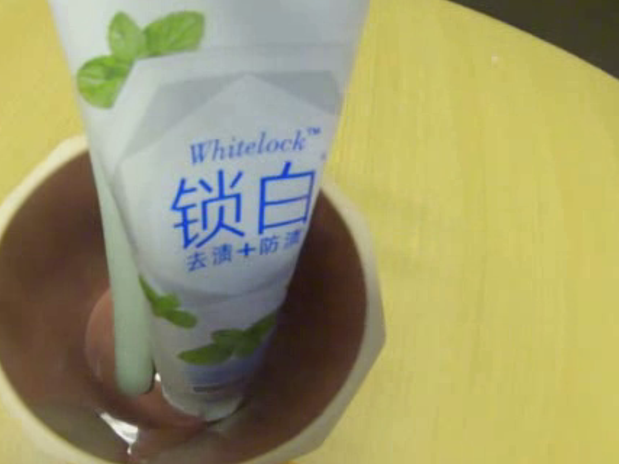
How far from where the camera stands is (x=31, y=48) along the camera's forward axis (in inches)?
8.73

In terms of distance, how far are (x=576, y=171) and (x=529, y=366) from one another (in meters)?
0.159

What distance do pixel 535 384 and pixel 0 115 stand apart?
32.6cm

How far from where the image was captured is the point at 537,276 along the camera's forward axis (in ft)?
0.779

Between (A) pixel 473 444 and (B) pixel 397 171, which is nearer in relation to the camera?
(A) pixel 473 444

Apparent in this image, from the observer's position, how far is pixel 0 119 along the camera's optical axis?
0.197m

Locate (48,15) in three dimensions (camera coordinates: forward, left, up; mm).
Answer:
(237, 161, 166)

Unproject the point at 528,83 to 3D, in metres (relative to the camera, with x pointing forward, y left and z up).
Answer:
(0.317, -0.179, 0.126)

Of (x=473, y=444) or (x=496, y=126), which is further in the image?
(x=496, y=126)

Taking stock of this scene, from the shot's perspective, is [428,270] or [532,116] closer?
[428,270]

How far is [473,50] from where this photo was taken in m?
0.316

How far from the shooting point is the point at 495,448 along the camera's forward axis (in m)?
0.192

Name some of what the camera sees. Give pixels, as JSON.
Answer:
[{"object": "cream cup", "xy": [10, 337]}, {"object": "white toothpaste tube", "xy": [213, 61]}, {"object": "pale green toothbrush", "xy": [126, 279]}]

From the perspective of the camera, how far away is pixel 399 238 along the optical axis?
22.4 cm

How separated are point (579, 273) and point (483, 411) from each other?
0.115 metres

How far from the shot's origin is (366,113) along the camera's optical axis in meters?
0.255

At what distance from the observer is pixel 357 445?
0.178 meters

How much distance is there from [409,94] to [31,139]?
21.9 centimetres
